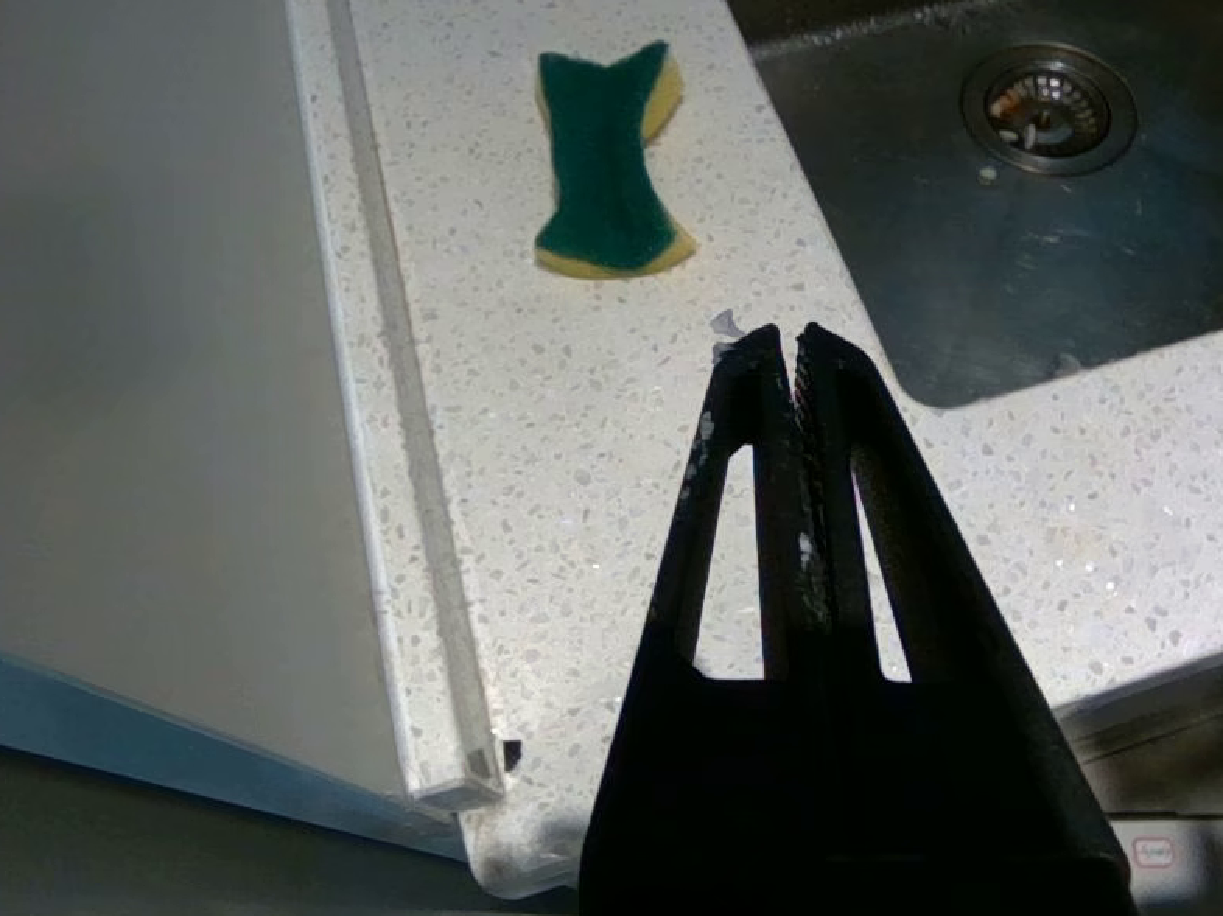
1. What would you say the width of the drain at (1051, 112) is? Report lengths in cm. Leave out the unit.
11.5
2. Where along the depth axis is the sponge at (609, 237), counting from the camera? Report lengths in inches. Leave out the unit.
13.7
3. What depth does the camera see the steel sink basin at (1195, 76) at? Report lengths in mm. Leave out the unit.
687
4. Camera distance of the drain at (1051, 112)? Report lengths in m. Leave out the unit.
0.677
